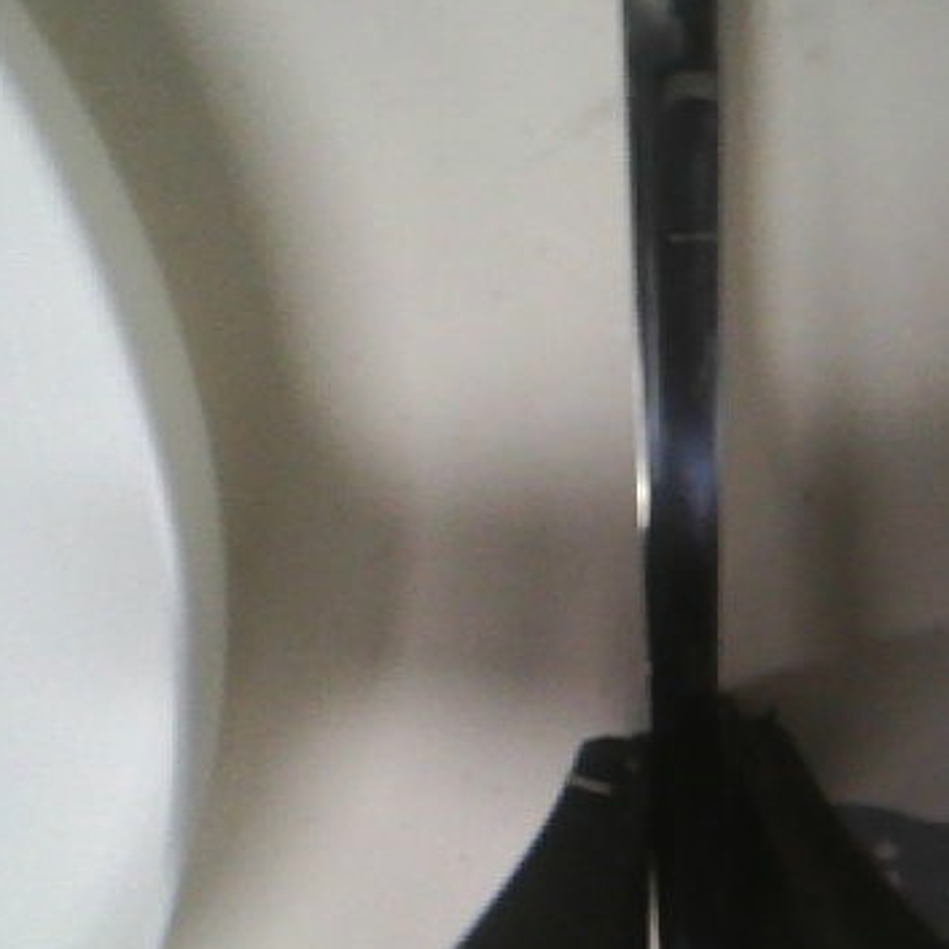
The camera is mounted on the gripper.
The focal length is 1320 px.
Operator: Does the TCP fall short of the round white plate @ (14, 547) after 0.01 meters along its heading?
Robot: Yes
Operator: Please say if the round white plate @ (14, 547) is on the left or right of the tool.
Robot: Left
